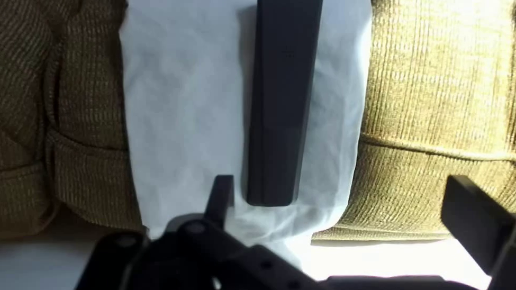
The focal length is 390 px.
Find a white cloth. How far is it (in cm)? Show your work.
Pixel: (188, 28)
Endpoints: (125, 105), (363, 105)
Span in the image = 363 - 125 = 238 px
Actual span ~ 18.4 cm
Depth = focal length * actual span / span in the image = 390 * 18.4 / 238 = 30.2 cm
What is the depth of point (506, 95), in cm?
33.0
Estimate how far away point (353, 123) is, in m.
0.314
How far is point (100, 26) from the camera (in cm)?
29.4
